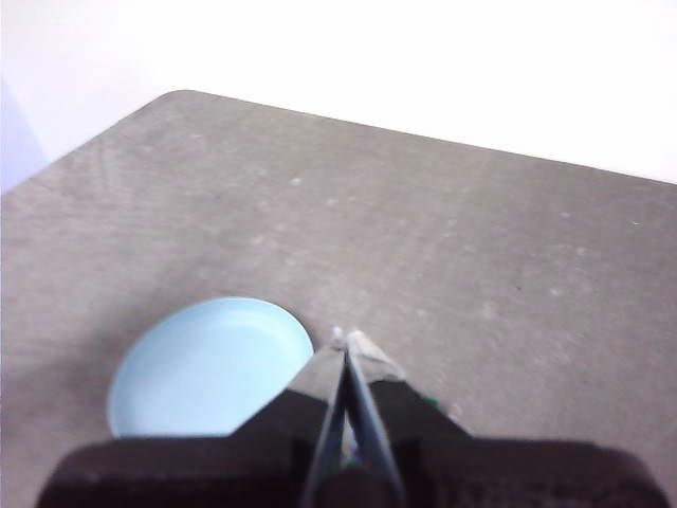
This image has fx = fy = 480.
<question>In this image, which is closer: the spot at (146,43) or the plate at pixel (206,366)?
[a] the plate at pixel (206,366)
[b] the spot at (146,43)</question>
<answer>a</answer>
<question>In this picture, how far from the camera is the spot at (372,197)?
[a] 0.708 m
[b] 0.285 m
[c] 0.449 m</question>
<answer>a</answer>
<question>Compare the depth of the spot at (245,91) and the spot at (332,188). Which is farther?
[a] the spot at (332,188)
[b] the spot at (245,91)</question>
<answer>b</answer>
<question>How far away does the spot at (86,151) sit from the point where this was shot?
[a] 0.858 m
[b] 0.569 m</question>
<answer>a</answer>
